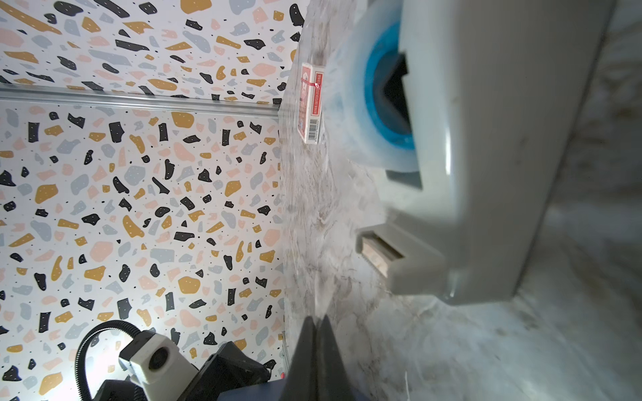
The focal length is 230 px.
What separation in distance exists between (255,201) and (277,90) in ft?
1.127

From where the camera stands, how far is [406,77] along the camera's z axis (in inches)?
2.49

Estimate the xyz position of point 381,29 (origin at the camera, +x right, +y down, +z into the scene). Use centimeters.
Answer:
(1.8, -4.3, 6.2)

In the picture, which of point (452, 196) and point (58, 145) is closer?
point (452, 196)

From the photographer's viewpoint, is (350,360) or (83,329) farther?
(83,329)

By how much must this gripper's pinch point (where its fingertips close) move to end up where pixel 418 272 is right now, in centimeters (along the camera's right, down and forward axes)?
(3.5, -2.7, -1.9)

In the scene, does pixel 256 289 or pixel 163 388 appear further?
pixel 256 289

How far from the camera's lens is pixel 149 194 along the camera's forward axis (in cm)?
70.2

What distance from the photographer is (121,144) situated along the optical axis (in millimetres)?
683

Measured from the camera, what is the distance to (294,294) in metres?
0.524

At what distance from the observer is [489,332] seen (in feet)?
0.293

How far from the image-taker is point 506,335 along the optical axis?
83mm

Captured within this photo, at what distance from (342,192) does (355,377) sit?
6.54 inches

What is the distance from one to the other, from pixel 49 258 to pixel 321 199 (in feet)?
2.784

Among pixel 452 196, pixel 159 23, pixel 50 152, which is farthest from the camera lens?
pixel 50 152

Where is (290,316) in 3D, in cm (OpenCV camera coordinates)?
(-7.0, 29.8, 60.8)

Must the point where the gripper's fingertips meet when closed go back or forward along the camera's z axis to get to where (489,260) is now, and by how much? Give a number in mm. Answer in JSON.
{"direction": "back", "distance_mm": 22}

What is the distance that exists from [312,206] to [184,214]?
56.0cm

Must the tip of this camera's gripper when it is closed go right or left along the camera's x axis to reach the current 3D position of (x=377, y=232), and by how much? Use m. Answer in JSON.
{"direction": "right", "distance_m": 0.028}

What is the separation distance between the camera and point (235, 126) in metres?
0.766

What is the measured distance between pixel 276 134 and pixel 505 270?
2.598 ft

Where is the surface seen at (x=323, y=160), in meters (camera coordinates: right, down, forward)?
(0.009, -0.045, 0.293)

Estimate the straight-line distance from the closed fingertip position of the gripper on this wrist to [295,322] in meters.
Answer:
0.483

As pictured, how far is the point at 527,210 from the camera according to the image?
0.069 metres

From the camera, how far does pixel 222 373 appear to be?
0.920 ft

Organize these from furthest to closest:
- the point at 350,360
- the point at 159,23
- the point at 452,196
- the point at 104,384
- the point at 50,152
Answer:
the point at 50,152
the point at 159,23
the point at 104,384
the point at 350,360
the point at 452,196

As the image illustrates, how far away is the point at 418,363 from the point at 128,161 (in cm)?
86.6
